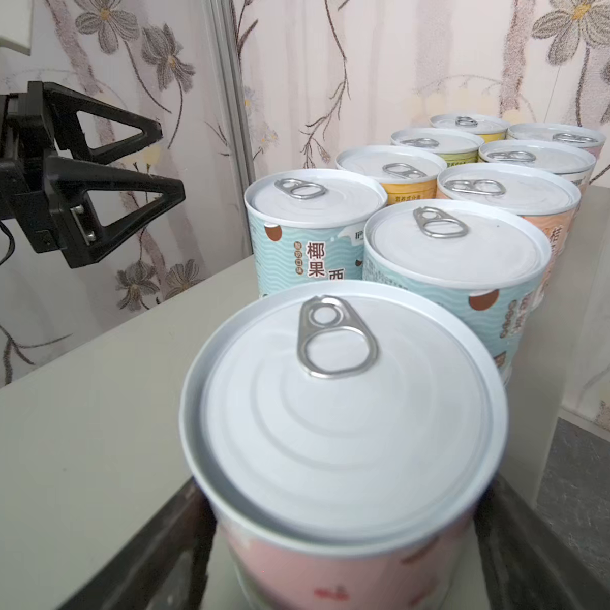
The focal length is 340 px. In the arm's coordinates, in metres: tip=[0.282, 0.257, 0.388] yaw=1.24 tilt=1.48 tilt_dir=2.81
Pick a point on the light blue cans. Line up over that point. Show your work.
Light blue cans: at (306, 248)
Going straight down, the gripper lands at: (339, 489)
Gap right in the picture: about -0.015 m
Gap up in the picture: about 0.093 m
Picture right, in the arm's axes = (cos(yaw), sin(yaw)) = (cos(1.24), sin(1.24)) = (0.325, 0.946)
Picture up, in the arm's axes = (-sin(yaw), cos(yaw)) = (-0.946, 0.325)
Move = gap right * picture right + gap up * picture up = -0.015 * (0.325, 0.946) + 0.093 * (-0.946, 0.325) = (-0.093, 0.016) m
Goal = tip + move = (0.282, 0.257) + (-0.093, 0.016) = (0.189, 0.273) m
Distance to move = sqrt((-0.093)^2 + 0.016^2) = 0.094 m
Lined up before the move (within 0.02 m)? 0.094 >= 0.02, so no
